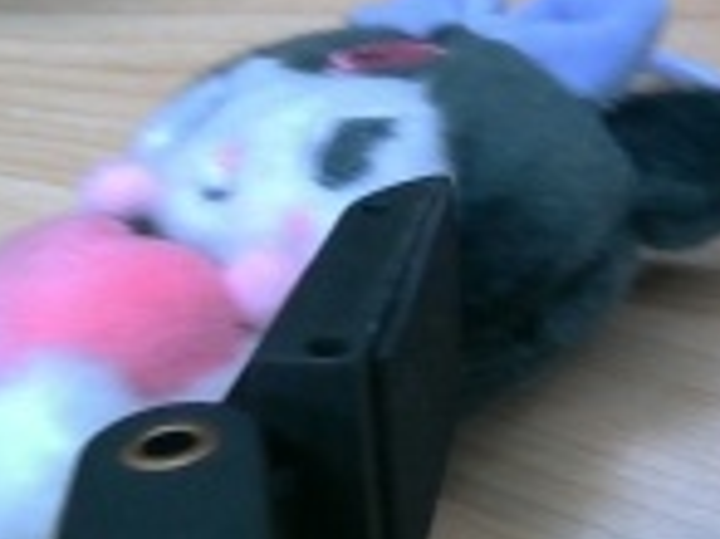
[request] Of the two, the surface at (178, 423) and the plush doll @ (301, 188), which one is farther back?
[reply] The plush doll @ (301, 188)
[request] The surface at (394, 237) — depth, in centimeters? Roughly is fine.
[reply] About 9 centimeters
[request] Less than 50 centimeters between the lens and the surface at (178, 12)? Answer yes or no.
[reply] Yes
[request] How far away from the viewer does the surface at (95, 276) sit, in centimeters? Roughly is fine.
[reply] About 12 centimeters
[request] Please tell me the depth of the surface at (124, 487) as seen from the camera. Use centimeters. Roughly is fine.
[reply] About 7 centimeters
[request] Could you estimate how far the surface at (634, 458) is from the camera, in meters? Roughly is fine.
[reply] About 0.15 meters
